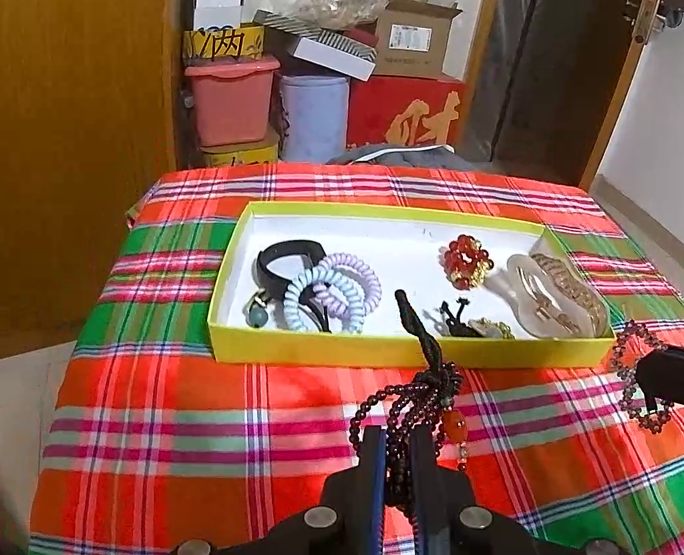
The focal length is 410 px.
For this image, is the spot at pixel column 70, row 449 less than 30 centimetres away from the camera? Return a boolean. true
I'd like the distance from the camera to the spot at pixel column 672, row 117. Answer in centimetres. 133.3
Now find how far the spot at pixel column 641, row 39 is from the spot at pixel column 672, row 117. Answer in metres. 0.827
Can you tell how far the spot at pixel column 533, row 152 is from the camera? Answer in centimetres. 195.8
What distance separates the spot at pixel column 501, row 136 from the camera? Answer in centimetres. 185.9
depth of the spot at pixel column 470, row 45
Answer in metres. 1.242
